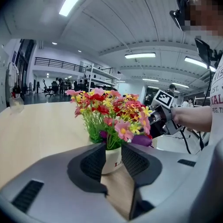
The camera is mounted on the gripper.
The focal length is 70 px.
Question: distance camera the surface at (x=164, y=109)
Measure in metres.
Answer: Roughly 0.169 metres.

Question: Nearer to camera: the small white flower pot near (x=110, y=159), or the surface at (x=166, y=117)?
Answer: The small white flower pot near (x=110, y=159), I think.

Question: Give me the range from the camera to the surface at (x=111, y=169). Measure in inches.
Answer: I'd say 4.8 inches.

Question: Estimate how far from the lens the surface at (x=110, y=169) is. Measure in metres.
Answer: It's 0.121 metres away.

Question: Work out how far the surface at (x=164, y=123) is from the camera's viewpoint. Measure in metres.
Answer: Looks like 0.174 metres.

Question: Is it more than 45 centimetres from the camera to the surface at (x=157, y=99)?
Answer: no

